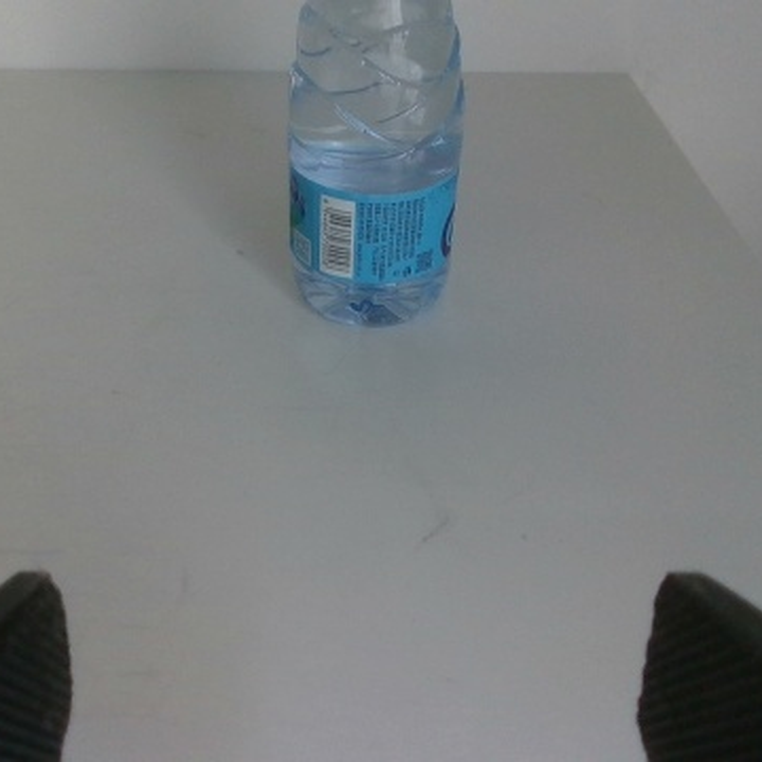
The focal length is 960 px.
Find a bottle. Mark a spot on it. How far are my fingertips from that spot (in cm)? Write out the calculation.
Where the fingertips would meet: at (363, 634), depth ~ 11.9 cm
Bottle: at (375, 102), depth ~ 32.4 cm
Ahead = object depth - fingertip depth = 32.4 - 11.9 = 20.5 cm
Right of the fingertips ~ 1.5 cm
Down from the fingertips ~ -12.5 cm
Distance = sqrt(ahead**2 + right**2 + down**2) = sqrt(20.5**2 + 1.5**2 + (-12.5)**2) = 24.1 cm
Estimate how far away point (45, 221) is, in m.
0.445
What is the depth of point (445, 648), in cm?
25.4
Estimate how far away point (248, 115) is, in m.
0.543
